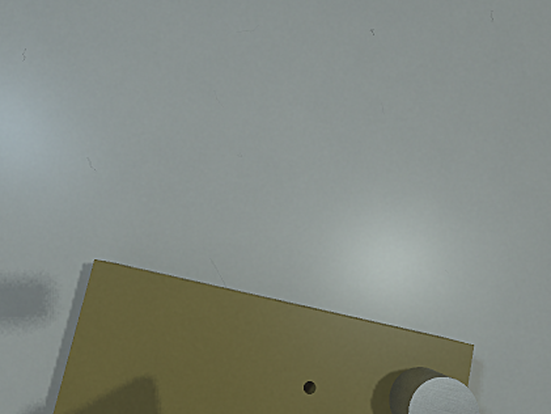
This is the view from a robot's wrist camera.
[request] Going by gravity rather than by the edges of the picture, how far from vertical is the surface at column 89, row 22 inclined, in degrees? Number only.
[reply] 90
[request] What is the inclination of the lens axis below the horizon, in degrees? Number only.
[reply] 77
